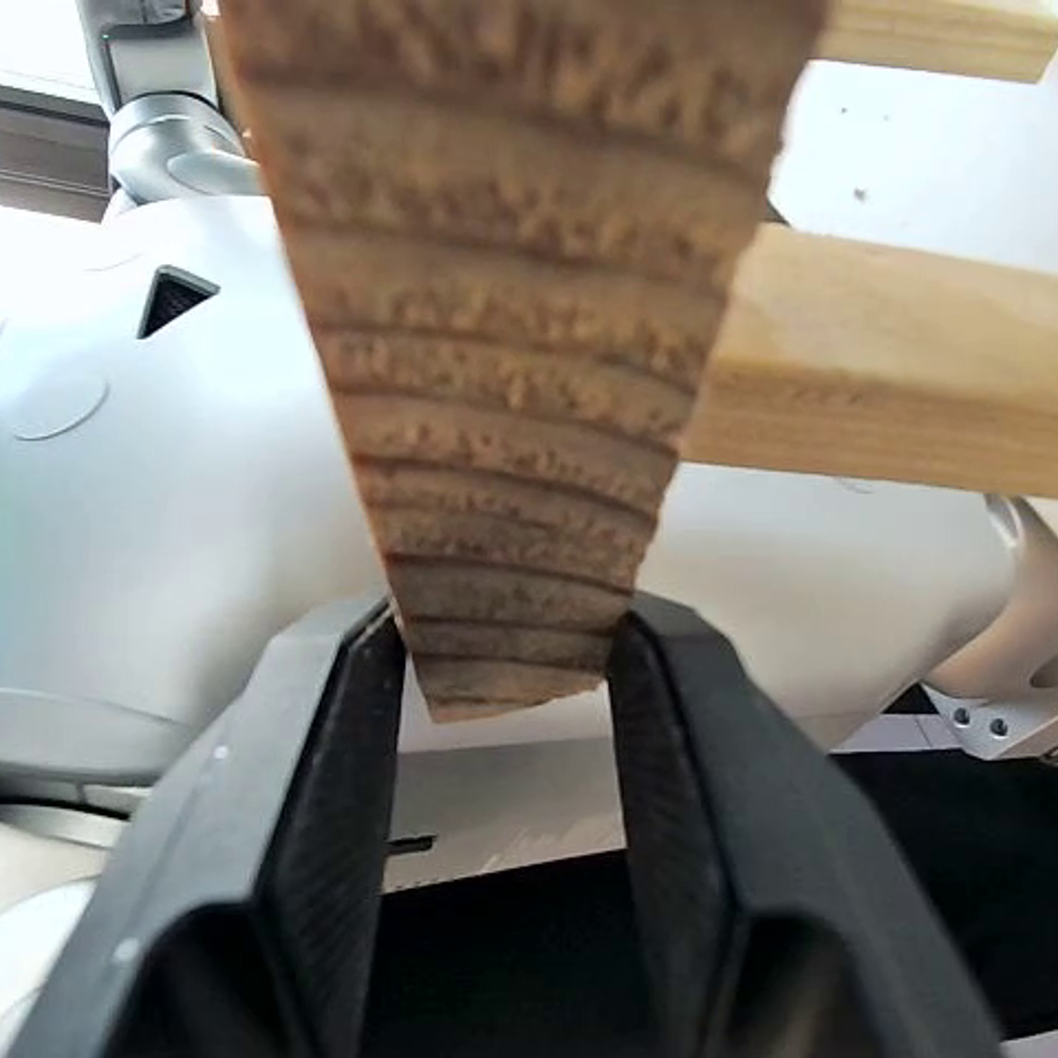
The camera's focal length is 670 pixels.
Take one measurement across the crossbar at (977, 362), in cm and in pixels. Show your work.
Physical span ~ 3.2 cm
Opposite edges: (963, 489), (988, 265)
Apparent span = sqrt((988 - 963)**2 + (489 - 265)**2) = 225 px
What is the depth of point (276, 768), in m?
0.06
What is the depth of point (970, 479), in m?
0.10
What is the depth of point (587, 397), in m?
0.06
